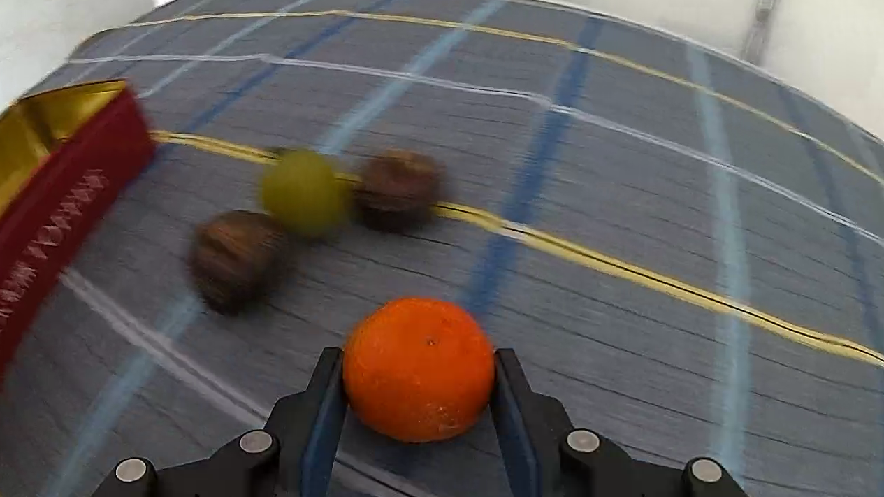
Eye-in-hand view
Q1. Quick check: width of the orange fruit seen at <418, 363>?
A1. approx. 3.7 centimetres

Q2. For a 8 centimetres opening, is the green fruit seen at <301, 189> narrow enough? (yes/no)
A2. yes

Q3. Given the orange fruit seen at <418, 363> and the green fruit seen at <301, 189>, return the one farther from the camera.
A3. the green fruit

